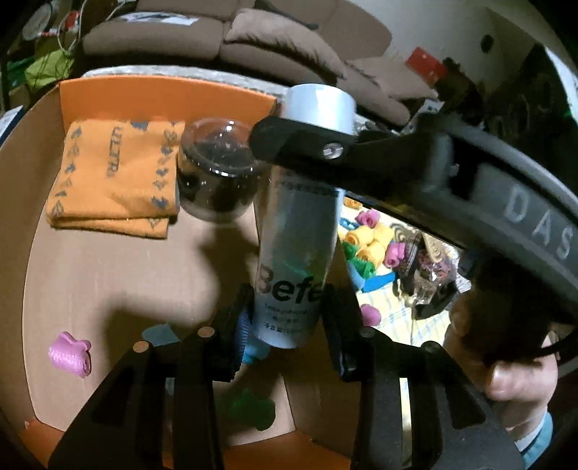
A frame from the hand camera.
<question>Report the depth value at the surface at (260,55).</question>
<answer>roughly 66.3 cm</answer>
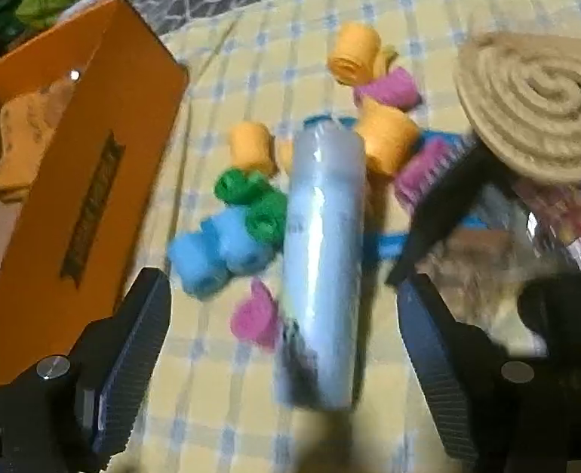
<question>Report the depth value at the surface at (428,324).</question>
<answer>roughly 9.6 cm</answer>
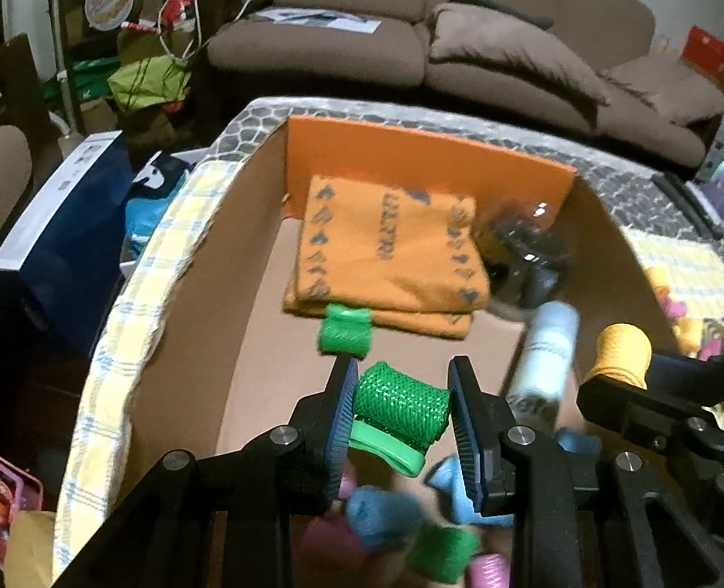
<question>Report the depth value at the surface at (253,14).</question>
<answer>roughly 85.1 cm</answer>
